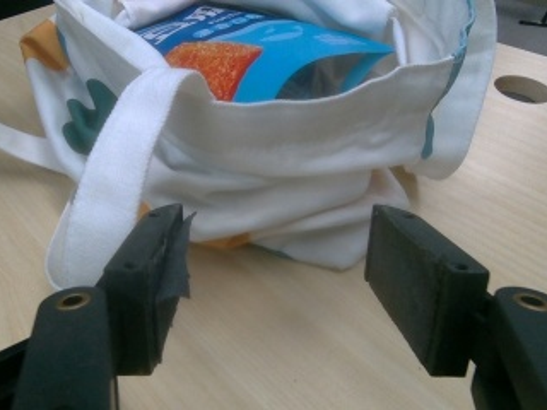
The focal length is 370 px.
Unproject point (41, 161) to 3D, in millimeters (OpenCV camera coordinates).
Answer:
(-170, -32, 258)

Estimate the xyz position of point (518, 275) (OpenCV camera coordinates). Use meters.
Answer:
(0.144, 0.042, 0.231)

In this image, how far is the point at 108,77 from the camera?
0.704 ft

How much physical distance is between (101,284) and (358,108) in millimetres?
126

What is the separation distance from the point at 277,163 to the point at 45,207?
185 mm

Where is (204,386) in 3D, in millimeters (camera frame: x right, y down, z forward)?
(-34, 89, 180)

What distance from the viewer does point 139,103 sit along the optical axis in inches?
4.75

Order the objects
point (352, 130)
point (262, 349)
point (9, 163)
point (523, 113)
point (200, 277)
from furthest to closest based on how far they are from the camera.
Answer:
point (523, 113)
point (9, 163)
point (200, 277)
point (262, 349)
point (352, 130)

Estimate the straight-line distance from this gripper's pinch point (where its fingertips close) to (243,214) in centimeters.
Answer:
7.1

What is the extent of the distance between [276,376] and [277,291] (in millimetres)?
47

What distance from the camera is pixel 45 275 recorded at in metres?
0.215

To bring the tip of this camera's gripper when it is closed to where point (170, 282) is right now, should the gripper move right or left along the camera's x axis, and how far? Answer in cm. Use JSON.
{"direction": "left", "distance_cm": 2.1}

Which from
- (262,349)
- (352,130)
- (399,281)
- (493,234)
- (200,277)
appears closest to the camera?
(399,281)

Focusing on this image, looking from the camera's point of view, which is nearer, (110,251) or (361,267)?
(110,251)

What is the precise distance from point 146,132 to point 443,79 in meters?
0.126

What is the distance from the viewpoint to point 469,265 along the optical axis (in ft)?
0.250

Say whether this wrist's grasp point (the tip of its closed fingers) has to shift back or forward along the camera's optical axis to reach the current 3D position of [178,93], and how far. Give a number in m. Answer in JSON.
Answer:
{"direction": "forward", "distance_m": 0.024}

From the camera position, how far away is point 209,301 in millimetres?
210

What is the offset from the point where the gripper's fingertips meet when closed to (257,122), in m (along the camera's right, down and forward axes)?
(-0.006, -0.039, 0.034)

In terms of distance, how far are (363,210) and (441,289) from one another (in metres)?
0.133

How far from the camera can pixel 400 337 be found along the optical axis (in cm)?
20.2

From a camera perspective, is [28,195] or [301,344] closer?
[301,344]

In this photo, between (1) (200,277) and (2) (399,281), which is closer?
(2) (399,281)

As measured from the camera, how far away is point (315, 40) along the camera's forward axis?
0.225m

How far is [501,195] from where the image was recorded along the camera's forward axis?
27.4cm

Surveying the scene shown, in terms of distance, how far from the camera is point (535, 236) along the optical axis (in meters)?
0.252

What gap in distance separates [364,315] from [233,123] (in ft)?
0.426
